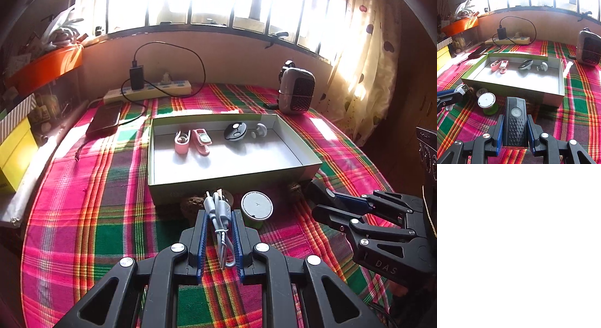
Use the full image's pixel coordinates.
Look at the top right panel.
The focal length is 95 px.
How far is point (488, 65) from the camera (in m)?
0.31
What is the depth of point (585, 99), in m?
0.18
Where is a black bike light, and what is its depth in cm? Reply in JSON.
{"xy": [515, 121], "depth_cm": 10.1}
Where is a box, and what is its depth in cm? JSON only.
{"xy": [512, 89], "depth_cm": 18.2}
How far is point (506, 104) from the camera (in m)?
0.12
